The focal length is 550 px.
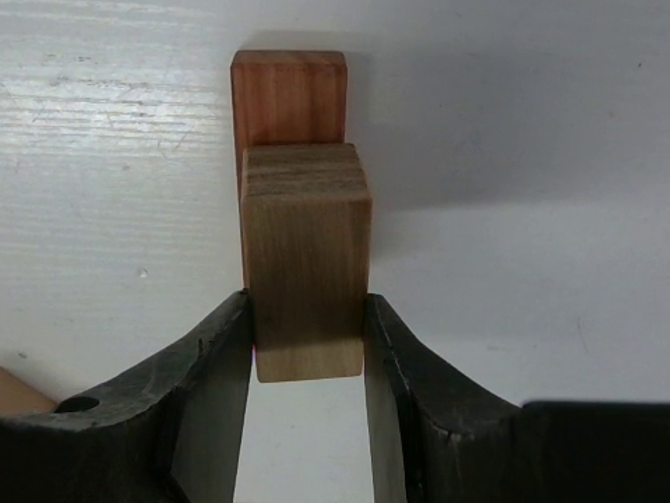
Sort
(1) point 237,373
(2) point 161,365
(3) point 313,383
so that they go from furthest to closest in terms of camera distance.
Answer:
1. (3) point 313,383
2. (1) point 237,373
3. (2) point 161,365

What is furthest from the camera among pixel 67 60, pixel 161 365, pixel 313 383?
pixel 313 383

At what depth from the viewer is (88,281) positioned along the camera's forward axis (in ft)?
0.612

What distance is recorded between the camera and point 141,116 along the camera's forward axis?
0.509 ft

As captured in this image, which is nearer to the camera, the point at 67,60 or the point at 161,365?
the point at 161,365

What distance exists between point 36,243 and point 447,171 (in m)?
0.134

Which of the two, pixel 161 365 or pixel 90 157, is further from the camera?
pixel 90 157

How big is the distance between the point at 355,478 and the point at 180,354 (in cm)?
18.6

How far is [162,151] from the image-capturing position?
0.530ft

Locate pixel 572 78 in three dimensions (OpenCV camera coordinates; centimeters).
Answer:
(6.8, -5.0, 15.7)

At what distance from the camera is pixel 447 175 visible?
0.172 metres

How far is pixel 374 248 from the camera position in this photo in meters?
0.186

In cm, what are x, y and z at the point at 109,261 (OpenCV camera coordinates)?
(-7.6, 0.3, 18.2)

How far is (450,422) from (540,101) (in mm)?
123

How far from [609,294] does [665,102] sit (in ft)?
0.240

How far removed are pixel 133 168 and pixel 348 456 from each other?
0.160m

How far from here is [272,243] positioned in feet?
0.431

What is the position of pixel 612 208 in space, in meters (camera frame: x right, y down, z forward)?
(0.092, -0.014, 0.183)

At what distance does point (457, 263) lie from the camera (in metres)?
0.191

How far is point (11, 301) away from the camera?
189 millimetres

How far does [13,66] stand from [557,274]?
18.4 cm

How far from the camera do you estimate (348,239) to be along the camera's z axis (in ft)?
0.434

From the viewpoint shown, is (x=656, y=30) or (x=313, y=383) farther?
(x=313, y=383)
